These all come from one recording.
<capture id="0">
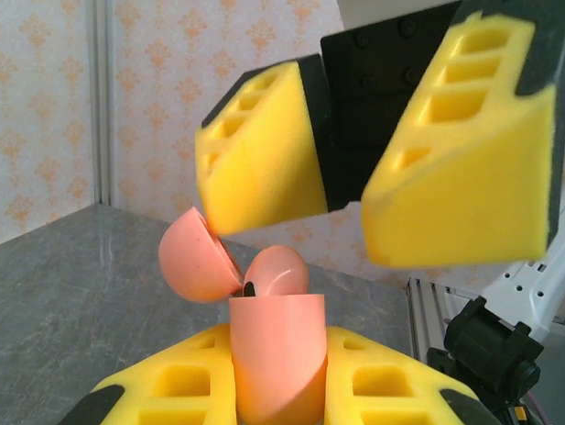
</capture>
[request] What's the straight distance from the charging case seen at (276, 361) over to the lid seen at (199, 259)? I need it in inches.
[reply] 1.2
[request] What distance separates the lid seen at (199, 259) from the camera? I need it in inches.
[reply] 3.4
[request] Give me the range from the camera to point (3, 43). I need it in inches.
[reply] 22.3
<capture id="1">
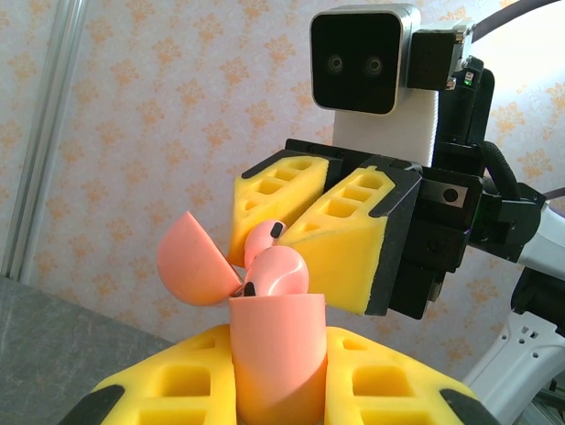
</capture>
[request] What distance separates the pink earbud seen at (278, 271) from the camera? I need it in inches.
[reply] 3.1
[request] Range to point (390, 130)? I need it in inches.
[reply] 6.9
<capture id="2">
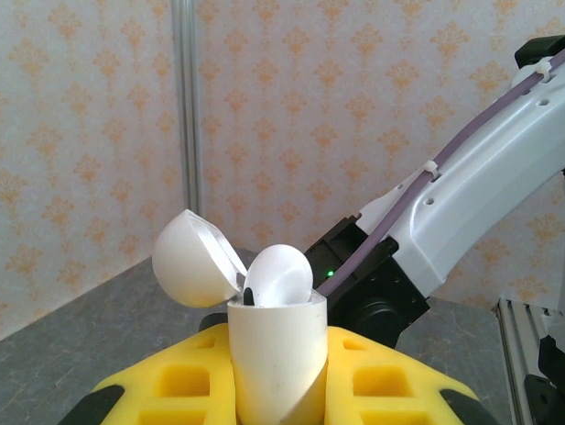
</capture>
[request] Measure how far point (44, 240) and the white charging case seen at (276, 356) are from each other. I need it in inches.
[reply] 26.8
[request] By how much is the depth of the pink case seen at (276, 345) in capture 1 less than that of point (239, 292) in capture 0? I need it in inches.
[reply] 0.8
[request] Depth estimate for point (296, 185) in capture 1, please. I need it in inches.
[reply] 5.4
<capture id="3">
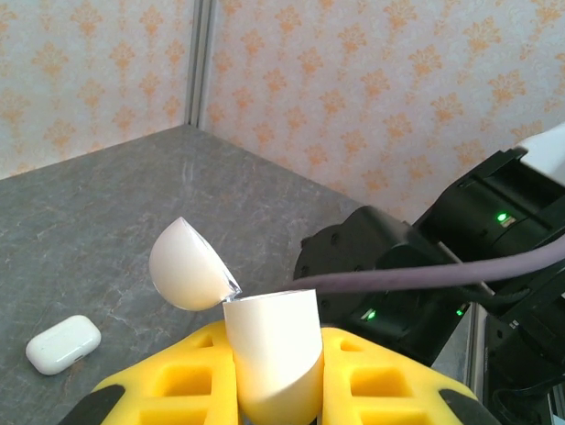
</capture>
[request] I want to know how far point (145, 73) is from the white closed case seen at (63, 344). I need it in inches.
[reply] 23.0
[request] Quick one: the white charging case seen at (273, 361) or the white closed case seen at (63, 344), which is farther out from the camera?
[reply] white closed case
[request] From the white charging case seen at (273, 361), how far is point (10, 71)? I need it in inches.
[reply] 25.4
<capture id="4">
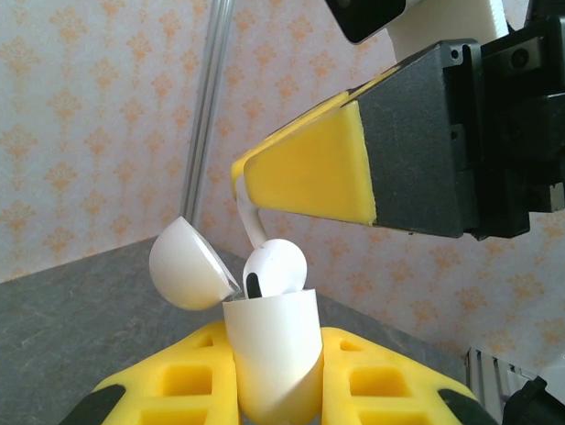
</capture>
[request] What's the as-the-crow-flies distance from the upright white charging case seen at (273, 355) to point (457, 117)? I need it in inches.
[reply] 4.0
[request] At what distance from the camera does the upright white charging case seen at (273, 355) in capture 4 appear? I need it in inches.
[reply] 3.0
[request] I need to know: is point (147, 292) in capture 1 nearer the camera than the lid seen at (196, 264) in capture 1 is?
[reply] Nope
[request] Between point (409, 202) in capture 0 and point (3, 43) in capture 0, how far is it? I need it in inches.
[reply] 29.1
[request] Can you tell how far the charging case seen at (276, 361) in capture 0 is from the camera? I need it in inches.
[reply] 2.6
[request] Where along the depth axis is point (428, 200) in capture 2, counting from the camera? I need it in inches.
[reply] 9.2
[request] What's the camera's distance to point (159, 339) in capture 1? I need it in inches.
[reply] 26.6
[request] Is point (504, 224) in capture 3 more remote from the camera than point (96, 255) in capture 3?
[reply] Nope
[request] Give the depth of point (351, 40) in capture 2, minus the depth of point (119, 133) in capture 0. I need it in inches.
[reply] -4.9
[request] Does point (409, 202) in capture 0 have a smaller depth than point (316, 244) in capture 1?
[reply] Yep
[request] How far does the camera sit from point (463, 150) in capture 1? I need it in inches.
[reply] 9.4
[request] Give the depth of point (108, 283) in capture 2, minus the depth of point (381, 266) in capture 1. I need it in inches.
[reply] 23.0
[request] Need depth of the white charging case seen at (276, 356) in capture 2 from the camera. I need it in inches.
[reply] 2.6
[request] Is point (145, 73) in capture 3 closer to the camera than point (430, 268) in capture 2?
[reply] Nope
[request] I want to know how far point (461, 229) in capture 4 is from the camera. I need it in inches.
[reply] 4.5
